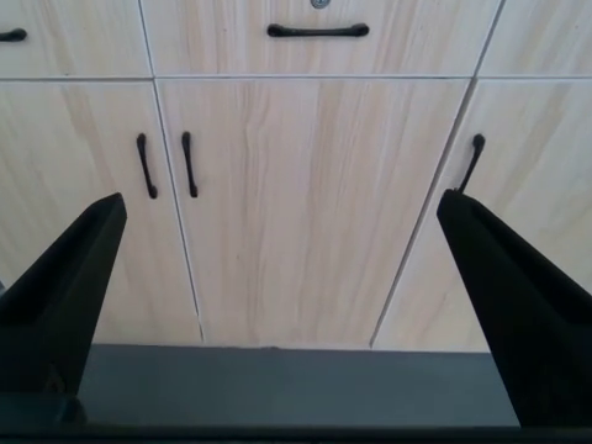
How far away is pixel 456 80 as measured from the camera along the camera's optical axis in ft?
1.832

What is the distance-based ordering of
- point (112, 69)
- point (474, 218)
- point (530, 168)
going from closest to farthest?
point (474, 218), point (112, 69), point (530, 168)

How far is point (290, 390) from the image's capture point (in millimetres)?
1072

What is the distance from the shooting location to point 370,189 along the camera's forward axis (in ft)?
2.269

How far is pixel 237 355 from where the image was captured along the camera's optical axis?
111.6 cm

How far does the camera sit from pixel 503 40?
0.521 meters

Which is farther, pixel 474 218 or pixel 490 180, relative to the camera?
pixel 490 180

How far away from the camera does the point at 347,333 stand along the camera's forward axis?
3.592ft

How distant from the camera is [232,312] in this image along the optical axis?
3.219 ft

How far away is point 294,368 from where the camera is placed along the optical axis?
1.104m

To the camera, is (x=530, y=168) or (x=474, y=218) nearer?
(x=474, y=218)

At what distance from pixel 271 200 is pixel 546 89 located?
1.392 ft

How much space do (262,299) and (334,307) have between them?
180mm

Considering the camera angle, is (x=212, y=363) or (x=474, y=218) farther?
(x=212, y=363)

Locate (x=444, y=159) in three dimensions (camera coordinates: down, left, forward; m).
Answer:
(-0.099, -0.234, 0.664)

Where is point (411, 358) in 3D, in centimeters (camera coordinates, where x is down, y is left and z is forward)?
(37.6, -31.2, 113.7)

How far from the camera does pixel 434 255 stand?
0.848m

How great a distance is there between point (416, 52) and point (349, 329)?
747mm

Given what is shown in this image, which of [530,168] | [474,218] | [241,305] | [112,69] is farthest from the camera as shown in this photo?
[241,305]

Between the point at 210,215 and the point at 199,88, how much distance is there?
252 millimetres

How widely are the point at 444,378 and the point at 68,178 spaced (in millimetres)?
1034

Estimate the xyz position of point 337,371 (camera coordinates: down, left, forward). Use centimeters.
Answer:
(40.9, -10.9, 110.7)

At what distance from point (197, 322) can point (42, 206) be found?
494 mm
